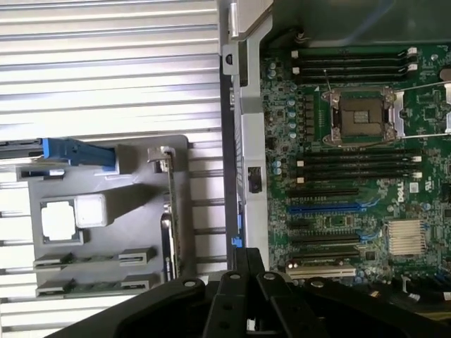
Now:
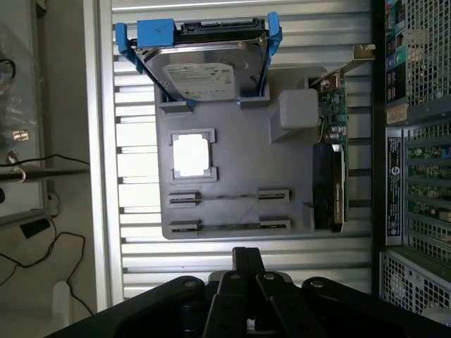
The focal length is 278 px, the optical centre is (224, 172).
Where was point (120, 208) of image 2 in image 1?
[1, 269]
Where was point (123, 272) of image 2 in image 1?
[3, 331]
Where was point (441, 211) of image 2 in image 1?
hidden
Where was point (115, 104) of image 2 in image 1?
out of view
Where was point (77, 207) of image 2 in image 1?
hidden
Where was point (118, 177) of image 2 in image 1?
[0, 240]
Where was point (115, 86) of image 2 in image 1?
out of view
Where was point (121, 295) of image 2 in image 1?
out of view
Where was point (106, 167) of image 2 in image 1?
out of view
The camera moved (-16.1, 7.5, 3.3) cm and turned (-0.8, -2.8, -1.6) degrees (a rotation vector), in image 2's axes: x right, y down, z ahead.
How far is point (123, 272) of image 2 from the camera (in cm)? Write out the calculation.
Match in image 1: (3, 331)
Lens distortion: small
With the camera's turn undone = (3, 331) rotated by (0.8, 2.8, 1.6) degrees = (22, 314)
Shift in x = 22 - 123 = -101 px
Pixels from centre = 22 - 224 = -202 px
Depth = (focal length × move right - pixels from centre × move ahead) / shift = (278 × (-16.1) - (-202) × 3.3) / (-101) = (-4475.8 - (-666.6)) / (-101) = -3809.2 / (-101) = 37.7 cm
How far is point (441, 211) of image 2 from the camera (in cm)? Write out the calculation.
Match in image 1: hidden, so can't triangulate
Depth ≈ 26.7 cm
